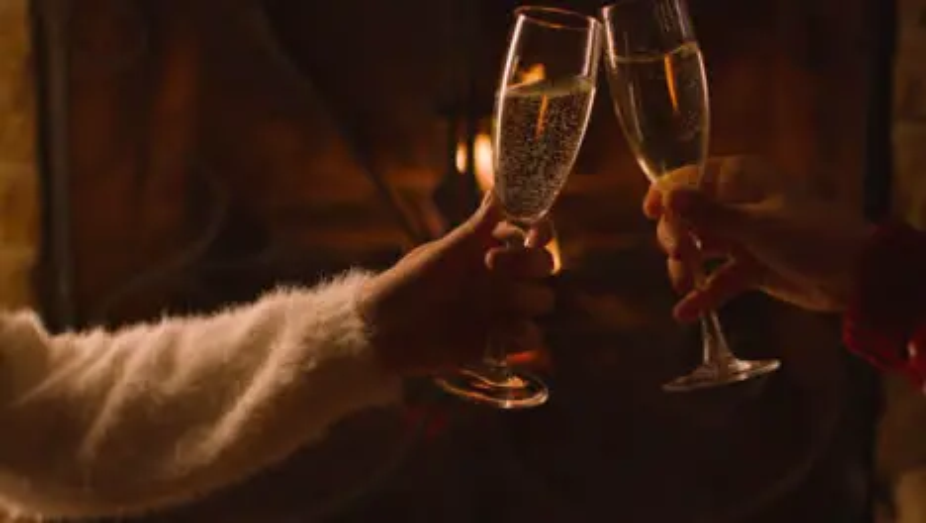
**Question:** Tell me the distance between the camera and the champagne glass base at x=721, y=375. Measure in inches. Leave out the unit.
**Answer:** 39.9

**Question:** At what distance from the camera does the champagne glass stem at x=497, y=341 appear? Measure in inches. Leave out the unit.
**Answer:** 40.8

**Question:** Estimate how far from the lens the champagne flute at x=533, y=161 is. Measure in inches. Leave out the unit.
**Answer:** 37.7

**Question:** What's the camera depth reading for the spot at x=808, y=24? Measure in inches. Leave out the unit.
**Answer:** 60.5

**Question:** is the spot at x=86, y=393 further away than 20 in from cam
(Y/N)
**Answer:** Y

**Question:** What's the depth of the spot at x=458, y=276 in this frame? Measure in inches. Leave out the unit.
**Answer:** 40.7

